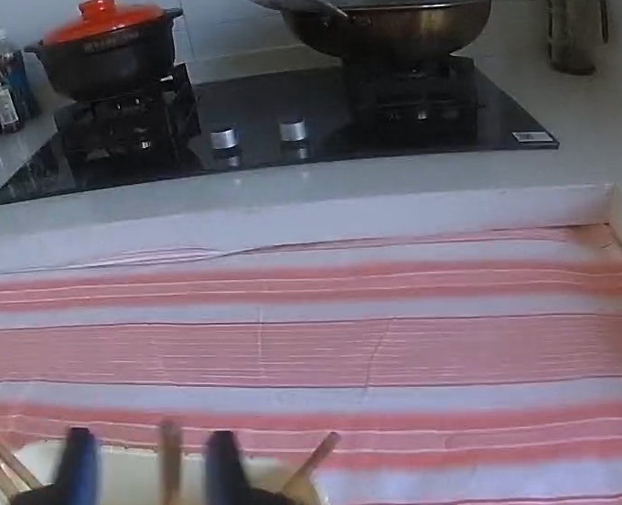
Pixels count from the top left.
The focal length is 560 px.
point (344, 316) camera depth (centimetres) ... 50.2
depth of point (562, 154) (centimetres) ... 63.5
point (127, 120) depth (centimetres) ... 78.4
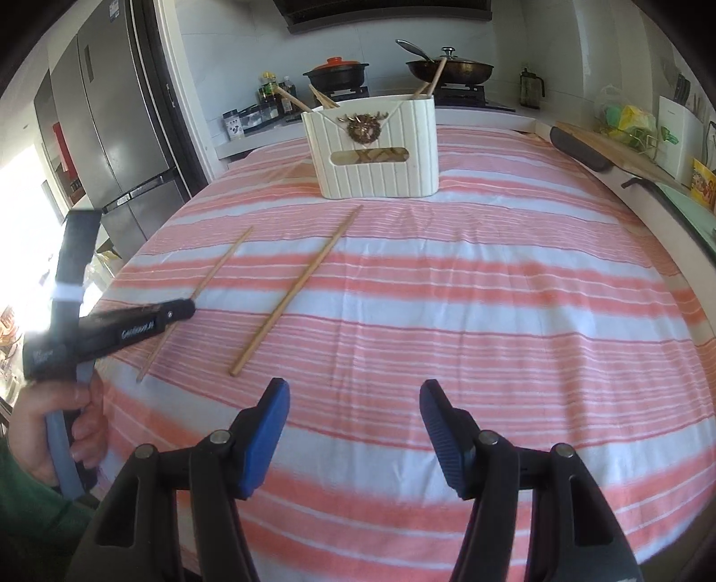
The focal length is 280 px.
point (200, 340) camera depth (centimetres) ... 21.1
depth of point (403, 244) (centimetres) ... 25.5
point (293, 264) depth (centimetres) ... 26.1
